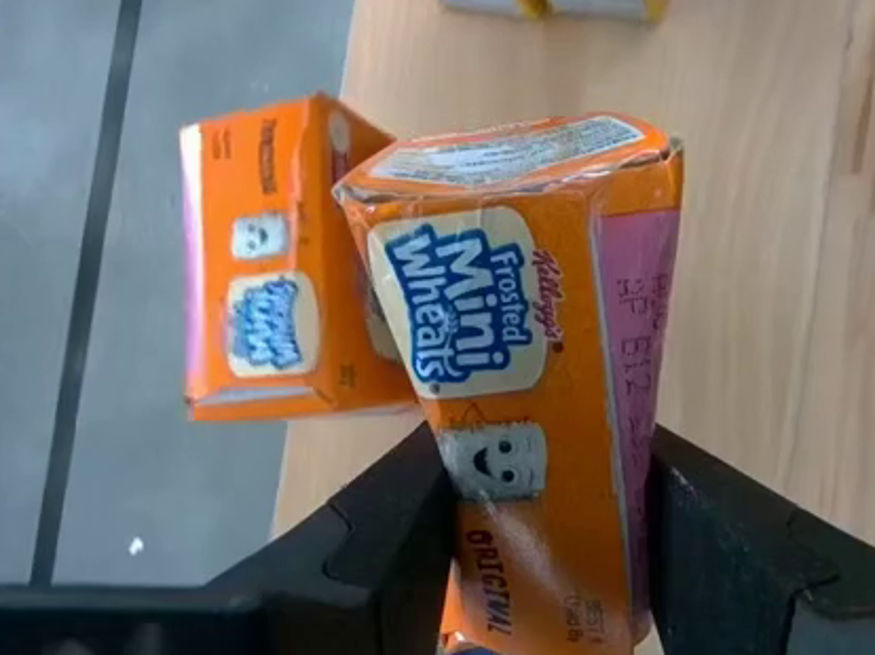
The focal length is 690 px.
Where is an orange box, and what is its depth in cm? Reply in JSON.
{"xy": [292, 356], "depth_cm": 13.9}
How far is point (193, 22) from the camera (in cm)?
165.0
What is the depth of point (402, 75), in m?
0.28
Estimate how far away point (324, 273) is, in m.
0.14
